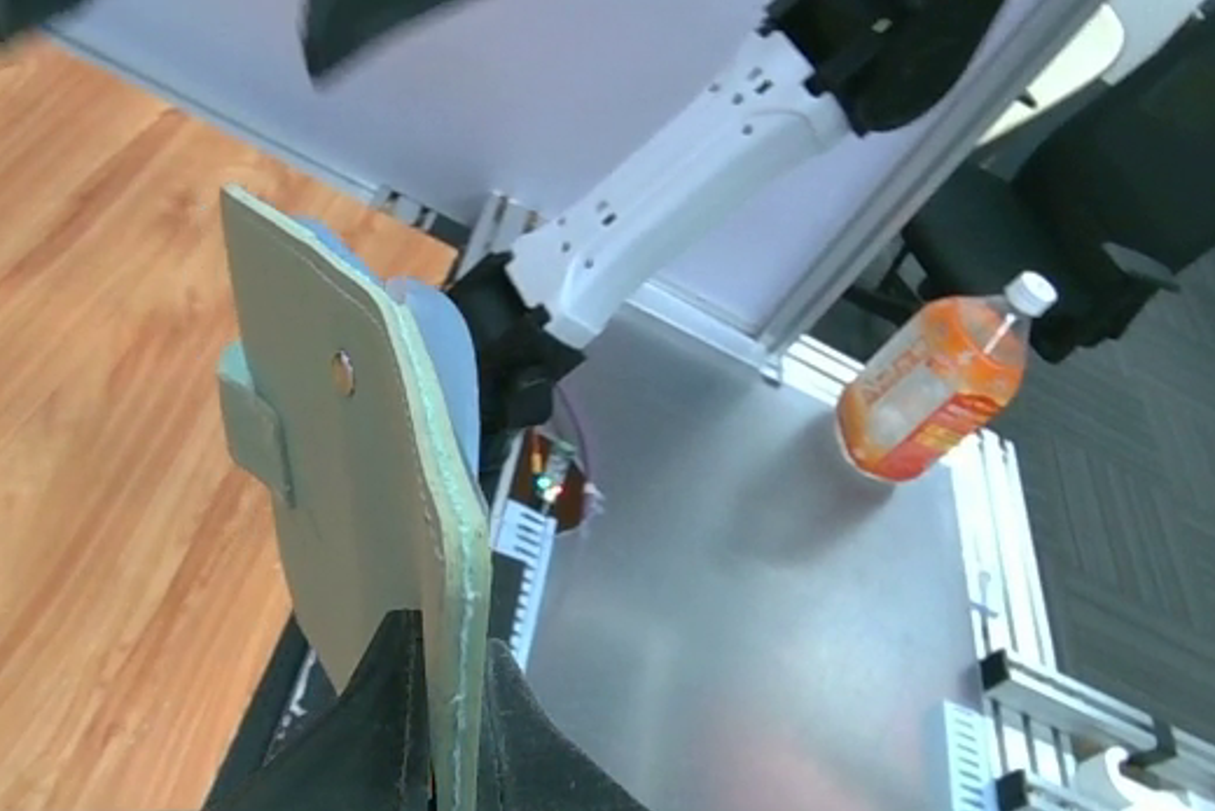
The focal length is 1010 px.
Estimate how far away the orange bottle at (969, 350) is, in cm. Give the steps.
Real span ≈ 20.5 cm
Endpoints: (855, 465), (1042, 278)
Span in the image = √((1042 − 855)² + (465 − 278)²) = 264 px
Depth = focal length × real span / span in the image = 1010 × 20.5 / 264 = 78.4 cm
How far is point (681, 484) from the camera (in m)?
0.794
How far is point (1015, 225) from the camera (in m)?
2.312
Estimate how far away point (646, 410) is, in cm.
83.0
